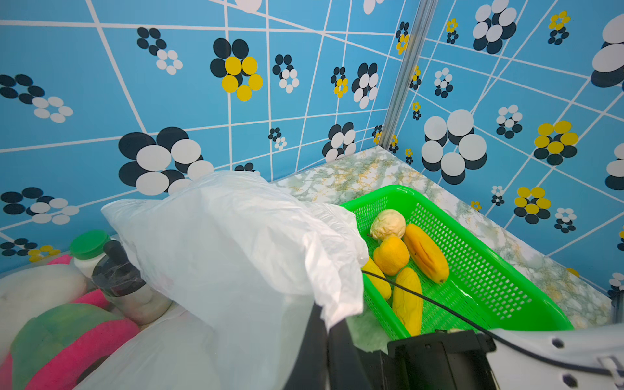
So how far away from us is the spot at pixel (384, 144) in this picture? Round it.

about 90cm

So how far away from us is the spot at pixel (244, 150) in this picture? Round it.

about 55cm

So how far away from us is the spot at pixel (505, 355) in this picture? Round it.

about 15cm

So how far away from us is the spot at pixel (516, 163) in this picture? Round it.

about 60cm

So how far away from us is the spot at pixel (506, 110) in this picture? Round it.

about 59cm

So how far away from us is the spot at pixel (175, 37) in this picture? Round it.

about 37cm

